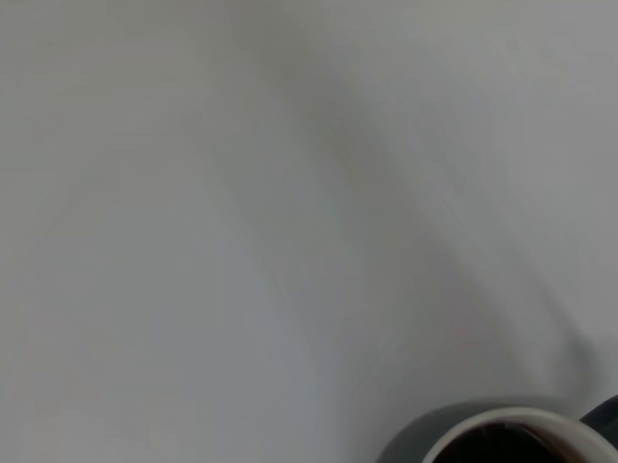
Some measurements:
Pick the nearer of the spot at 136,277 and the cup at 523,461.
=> the cup at 523,461
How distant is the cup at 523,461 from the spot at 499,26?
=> 22.3 cm
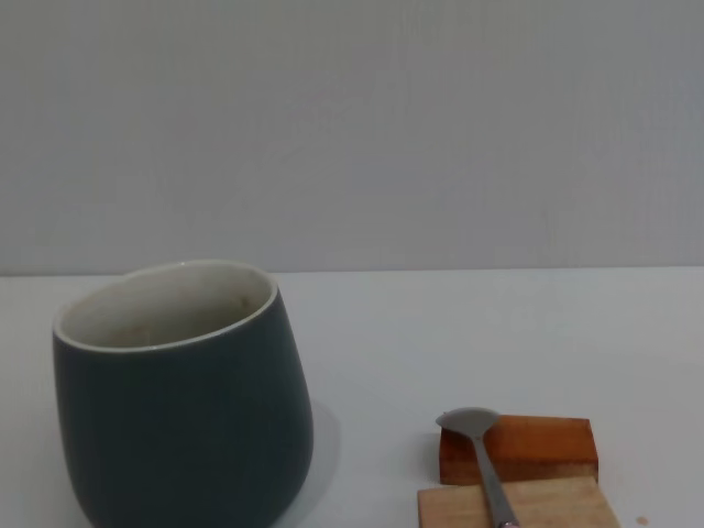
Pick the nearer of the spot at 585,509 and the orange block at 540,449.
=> the spot at 585,509
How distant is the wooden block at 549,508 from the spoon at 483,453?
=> 4.9 cm
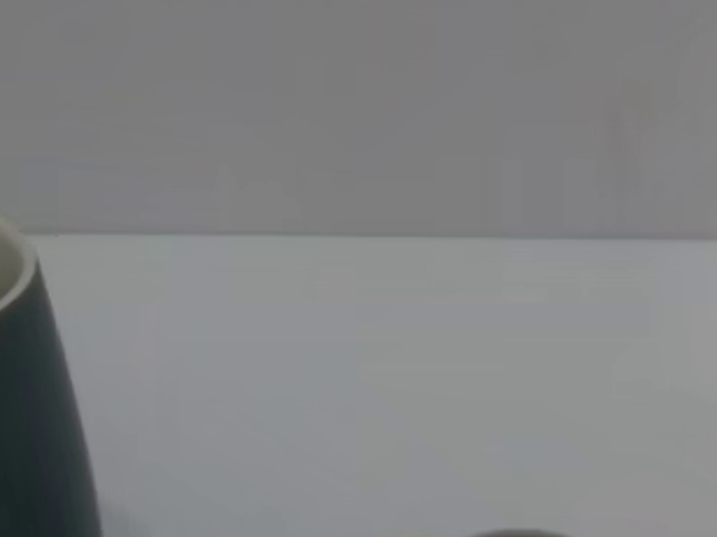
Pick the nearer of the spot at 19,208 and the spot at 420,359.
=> the spot at 420,359
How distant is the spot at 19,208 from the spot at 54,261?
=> 3.0 cm
